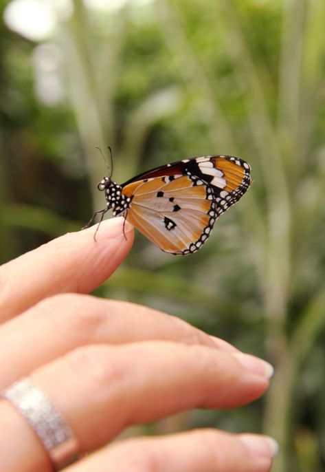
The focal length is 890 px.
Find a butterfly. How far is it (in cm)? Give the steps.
Pixel: (178, 199)
Opposite edges: (88, 224), (249, 181)
Size in pixels = √((249 - 88)² + (224 - 181)²) = 167 px
True size ≈ 4.3 cm
Depth = focal length · true size / size in pixels = 890 · 4.3 / 167 = 22.9 cm
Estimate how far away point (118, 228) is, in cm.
20.0
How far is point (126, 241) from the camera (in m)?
0.197
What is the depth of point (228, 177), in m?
0.238
